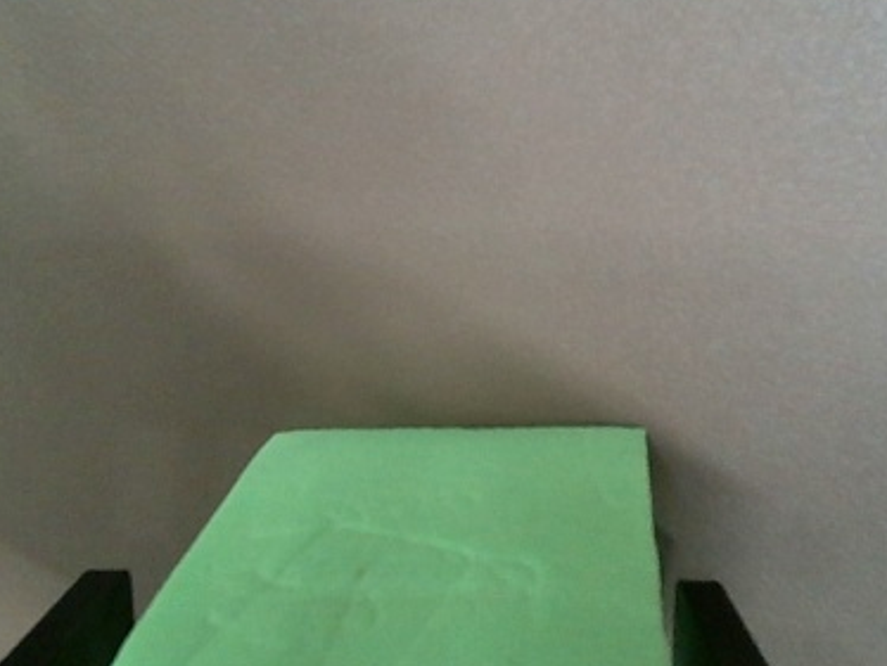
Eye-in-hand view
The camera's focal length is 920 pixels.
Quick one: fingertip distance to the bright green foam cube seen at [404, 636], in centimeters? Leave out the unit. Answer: 6.6
